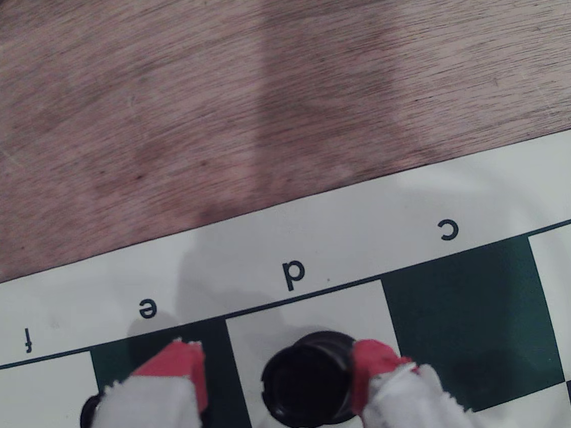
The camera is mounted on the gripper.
Comparing how far pixel (26, 177) and pixel (374, 312) are from the camera, the nearer is pixel (374, 312).
distance from pixel (66, 421) to pixel (26, 177) is roughly 6.9 cm
The 3D distance between pixel (374, 312) and pixel (466, 23) comes to 8.1 cm.
